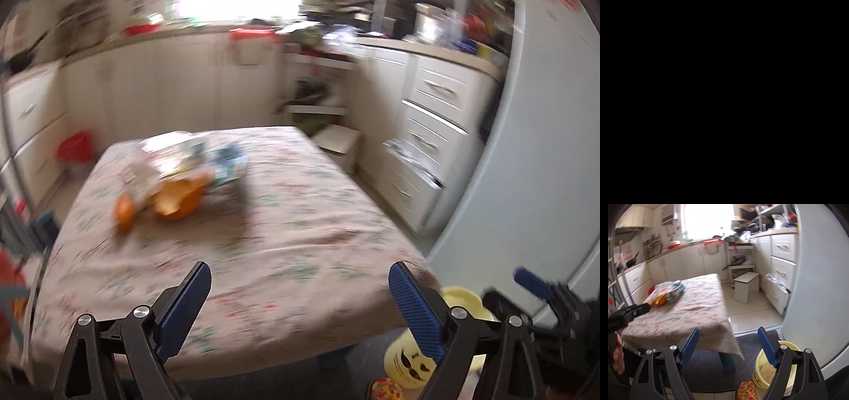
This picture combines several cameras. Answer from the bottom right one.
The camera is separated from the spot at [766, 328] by 720 mm.
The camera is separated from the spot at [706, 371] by 463 mm.
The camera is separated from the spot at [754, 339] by 631 mm.
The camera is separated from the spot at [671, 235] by 1275 mm.
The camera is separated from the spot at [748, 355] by 540 mm.
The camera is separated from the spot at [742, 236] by 1002 mm.
